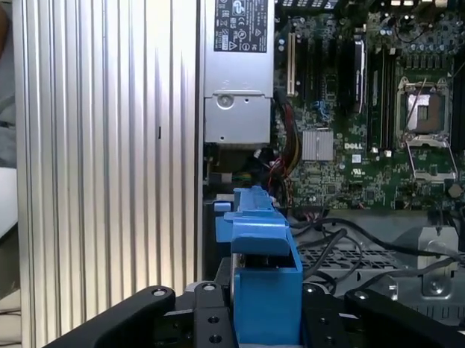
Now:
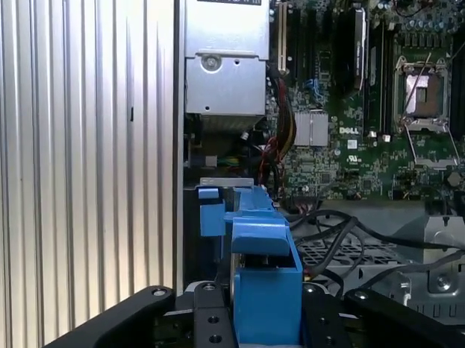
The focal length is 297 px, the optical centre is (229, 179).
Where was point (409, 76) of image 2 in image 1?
[411, 95]
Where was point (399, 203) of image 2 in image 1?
[402, 212]
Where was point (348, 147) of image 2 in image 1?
[353, 161]
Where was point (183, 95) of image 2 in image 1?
[202, 126]
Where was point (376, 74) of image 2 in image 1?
[378, 96]
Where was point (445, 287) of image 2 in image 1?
[438, 291]
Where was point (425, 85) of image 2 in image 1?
[427, 103]
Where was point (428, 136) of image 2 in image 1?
[430, 151]
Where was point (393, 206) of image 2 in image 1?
[397, 215]
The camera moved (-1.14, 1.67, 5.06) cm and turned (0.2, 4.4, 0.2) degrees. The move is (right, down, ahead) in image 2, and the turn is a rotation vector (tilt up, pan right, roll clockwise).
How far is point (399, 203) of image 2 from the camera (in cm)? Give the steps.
Same point in image 1: (402, 212)
Lens distortion: small
With the camera's turn undone = (402, 212) rotated by (-0.2, -4.4, -0.2) degrees = (373, 211)
Parallax in x = 373 - 399 = -26 px
Pixels from centre = 373 - 229 = 144 px
Depth = (focal length * move right - pixels from centre * move ahead) / parallax = (297 * (-1.14) - 144 * 5.06) / (-26) = (-338.58 - 728.64) / (-26) = -1067.22 / (-26) = 41.0 cm
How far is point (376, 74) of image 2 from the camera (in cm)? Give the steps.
Same point in image 1: (378, 96)
Lens distortion: small
With the camera's turn undone = (378, 96) rotated by (-0.2, -4.4, -0.2) degrees = (350, 99)
Parallax in x = 350 - 376 = -26 px
Pixels from centre = 350 - 229 = 121 px
Depth = (focal length * move right - pixels from centre * move ahead) / parallax = (297 * (-1.14) - 121 * 5.06) / (-26) = (-338.58 - 612.26) / (-26) = -950.84 / (-26) = 36.6 cm
